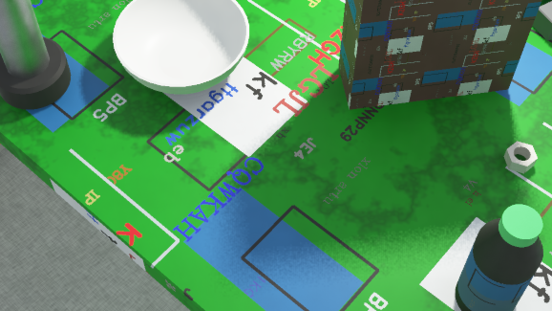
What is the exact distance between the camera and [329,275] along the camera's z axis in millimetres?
785

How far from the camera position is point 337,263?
79.1cm

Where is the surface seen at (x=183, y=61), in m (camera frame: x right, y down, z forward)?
(-0.099, -0.101, 0.913)

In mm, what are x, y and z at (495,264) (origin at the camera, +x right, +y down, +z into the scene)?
(171, 85, 679)

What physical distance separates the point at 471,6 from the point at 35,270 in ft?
4.182

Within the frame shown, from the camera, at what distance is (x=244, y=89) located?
899 mm

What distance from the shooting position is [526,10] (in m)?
0.794

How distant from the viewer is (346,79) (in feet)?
2.883

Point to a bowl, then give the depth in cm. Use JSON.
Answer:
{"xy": [181, 37], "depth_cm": 93.1}

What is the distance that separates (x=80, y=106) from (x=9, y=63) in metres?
0.086

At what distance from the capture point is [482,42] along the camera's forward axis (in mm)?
825

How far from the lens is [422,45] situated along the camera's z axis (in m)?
0.813

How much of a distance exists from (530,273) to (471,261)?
0.163ft

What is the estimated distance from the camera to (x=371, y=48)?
31.67 inches
